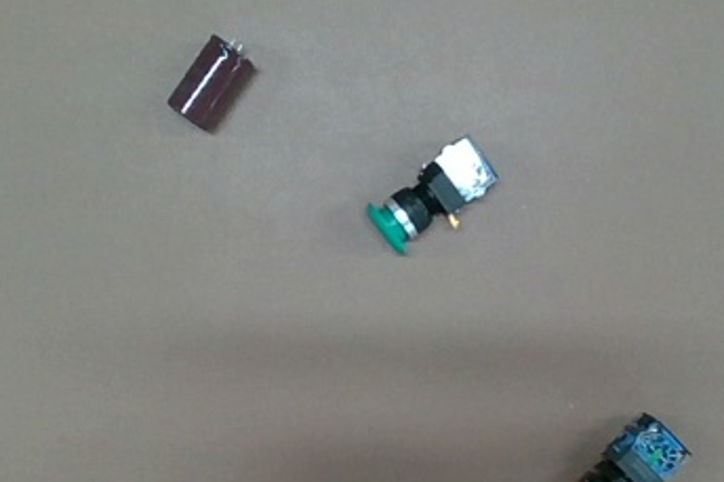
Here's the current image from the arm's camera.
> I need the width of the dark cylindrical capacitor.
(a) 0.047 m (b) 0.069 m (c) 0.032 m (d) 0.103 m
c
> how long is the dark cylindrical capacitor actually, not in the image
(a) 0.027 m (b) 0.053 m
b
